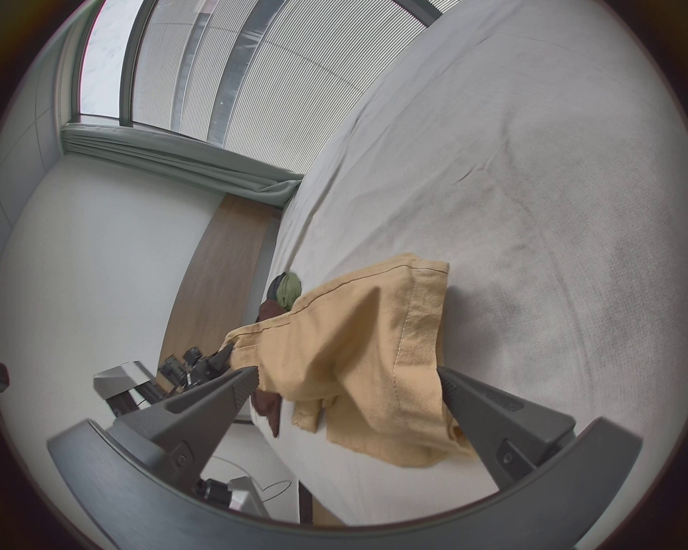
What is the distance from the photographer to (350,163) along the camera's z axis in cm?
48.9

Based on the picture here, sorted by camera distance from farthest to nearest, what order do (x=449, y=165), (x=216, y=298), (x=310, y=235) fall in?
(x=216, y=298) → (x=310, y=235) → (x=449, y=165)

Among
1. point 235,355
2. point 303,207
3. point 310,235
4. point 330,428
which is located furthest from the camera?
point 303,207

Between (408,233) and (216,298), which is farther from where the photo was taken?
(216,298)

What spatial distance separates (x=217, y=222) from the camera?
108.8 cm

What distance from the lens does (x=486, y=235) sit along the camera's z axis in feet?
0.464

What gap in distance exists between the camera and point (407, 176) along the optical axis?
25.9 cm

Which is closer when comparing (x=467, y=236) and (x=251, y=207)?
(x=467, y=236)

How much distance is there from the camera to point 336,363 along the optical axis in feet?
0.519

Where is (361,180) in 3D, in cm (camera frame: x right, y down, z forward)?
(4.0, -21.3, 38.9)

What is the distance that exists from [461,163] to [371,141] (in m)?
0.322

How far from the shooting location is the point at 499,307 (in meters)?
0.120

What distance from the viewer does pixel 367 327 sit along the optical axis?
0.462 feet

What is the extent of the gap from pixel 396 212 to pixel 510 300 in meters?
0.192

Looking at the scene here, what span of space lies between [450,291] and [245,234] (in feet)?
4.276

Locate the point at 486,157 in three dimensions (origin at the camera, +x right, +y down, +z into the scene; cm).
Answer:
(15.3, -12.6, 14.7)

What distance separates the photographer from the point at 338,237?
0.405 m

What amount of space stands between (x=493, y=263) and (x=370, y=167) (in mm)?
337

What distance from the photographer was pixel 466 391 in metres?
0.061

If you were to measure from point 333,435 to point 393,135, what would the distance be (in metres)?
0.565

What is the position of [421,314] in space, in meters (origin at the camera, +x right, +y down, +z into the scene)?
(0.051, 0.026, 0.115)

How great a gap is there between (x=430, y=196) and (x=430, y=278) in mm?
141

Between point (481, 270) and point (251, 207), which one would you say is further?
point (251, 207)
